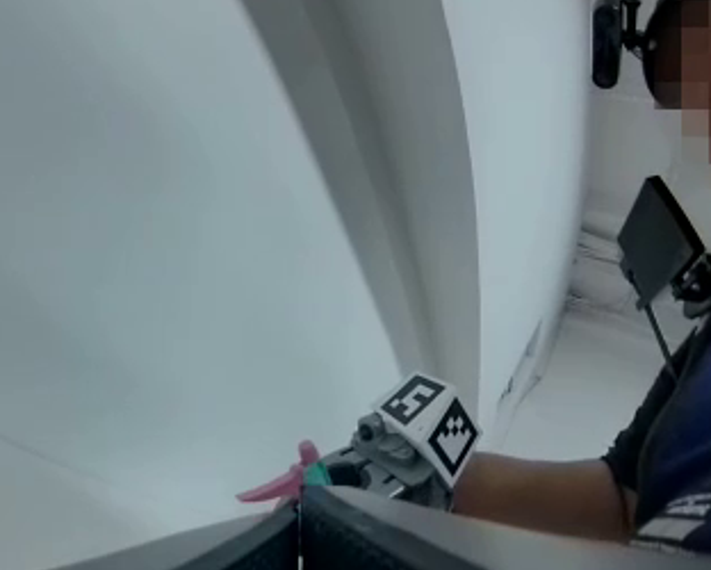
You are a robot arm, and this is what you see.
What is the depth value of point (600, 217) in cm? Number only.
199.4

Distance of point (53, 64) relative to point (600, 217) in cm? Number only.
253.9

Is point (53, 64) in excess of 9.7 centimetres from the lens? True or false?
True

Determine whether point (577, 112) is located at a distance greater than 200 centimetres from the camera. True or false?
False

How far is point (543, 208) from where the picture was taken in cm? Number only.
102.4

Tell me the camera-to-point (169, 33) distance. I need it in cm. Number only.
28.3

